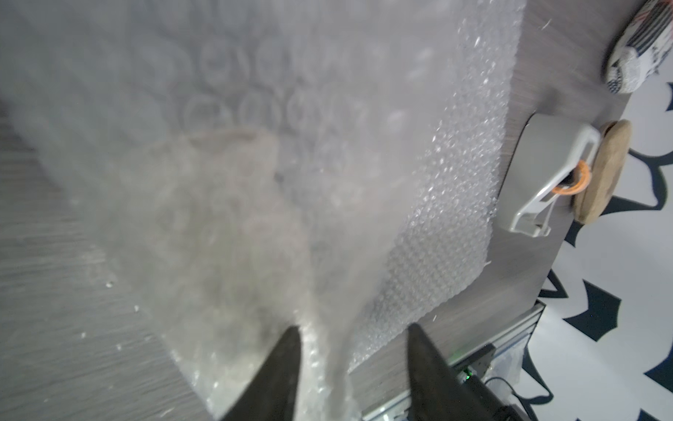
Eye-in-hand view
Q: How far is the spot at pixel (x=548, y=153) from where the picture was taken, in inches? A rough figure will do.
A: Roughly 9 in.
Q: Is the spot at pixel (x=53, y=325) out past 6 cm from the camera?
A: Yes
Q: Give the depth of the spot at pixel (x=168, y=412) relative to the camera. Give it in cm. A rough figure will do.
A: It's roughly 16 cm from the lens.
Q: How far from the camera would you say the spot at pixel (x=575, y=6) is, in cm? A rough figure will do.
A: The spot at pixel (x=575, y=6) sits about 20 cm away.
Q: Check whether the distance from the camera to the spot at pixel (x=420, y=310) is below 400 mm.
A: Yes
